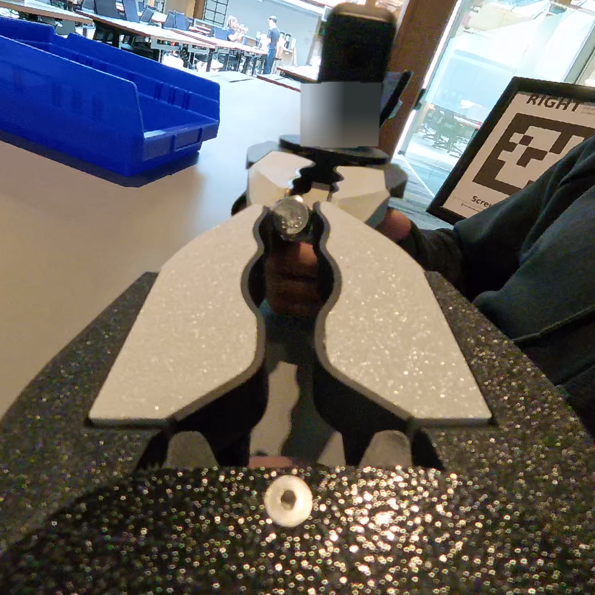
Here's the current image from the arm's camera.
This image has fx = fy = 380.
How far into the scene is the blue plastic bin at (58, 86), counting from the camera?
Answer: 36.0 centimeters, roughly.
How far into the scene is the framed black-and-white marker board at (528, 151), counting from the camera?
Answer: 67.5 centimeters, roughly.
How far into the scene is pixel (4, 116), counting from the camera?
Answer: 39.7 centimeters, roughly.
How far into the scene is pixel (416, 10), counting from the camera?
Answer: 138.4 centimeters, roughly.
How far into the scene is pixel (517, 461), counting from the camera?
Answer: 6.3 centimeters, roughly.
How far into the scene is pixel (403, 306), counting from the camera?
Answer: 8.8 centimeters, roughly.
